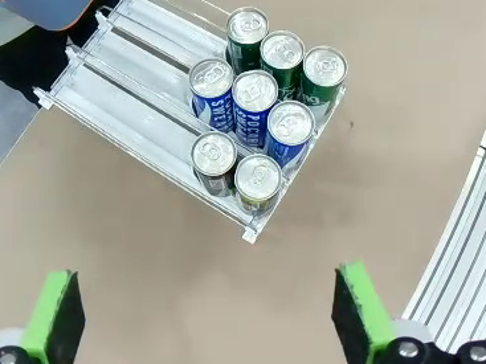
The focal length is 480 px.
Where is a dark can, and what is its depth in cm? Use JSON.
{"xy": [213, 150], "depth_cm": 52.4}
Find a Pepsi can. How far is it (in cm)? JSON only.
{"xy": [211, 77], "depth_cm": 53.6}
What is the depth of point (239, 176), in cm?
50.9
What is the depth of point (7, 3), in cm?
44.2
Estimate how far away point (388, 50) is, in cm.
68.4
